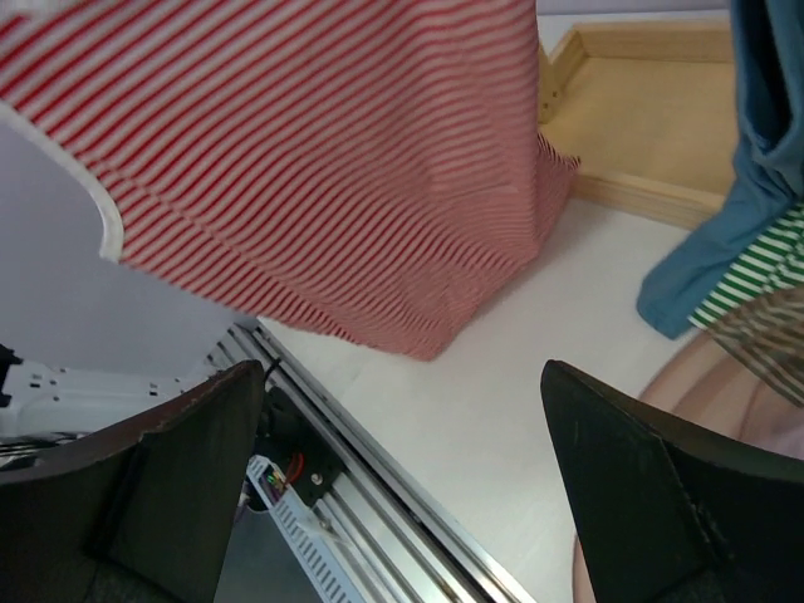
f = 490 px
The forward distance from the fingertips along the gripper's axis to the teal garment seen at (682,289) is 22.2cm.
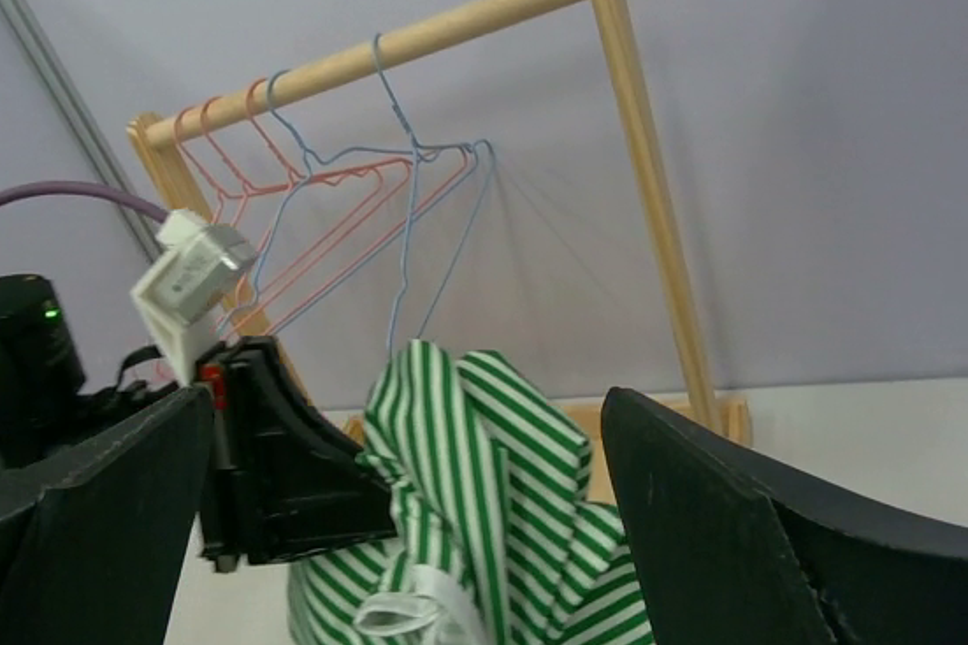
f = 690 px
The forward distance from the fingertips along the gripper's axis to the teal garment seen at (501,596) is 1.2cm.
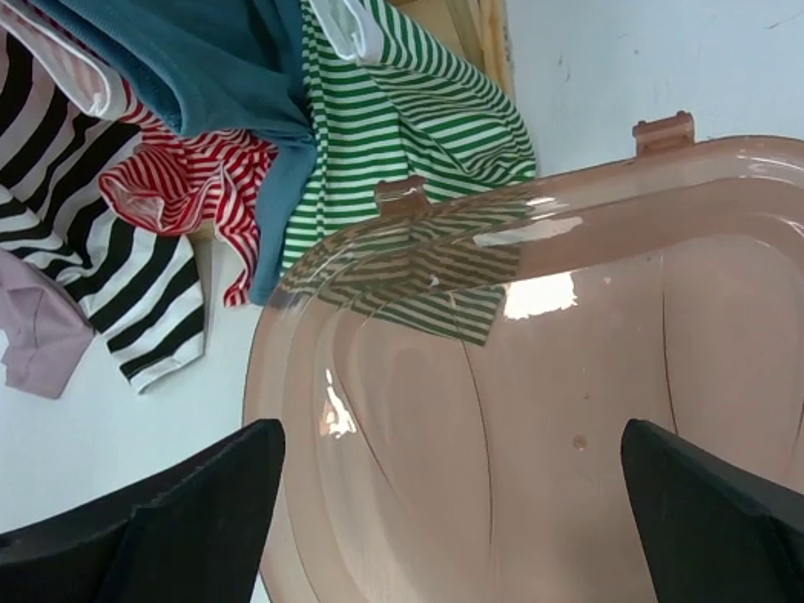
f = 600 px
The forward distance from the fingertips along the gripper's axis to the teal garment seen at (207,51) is 30.8cm.
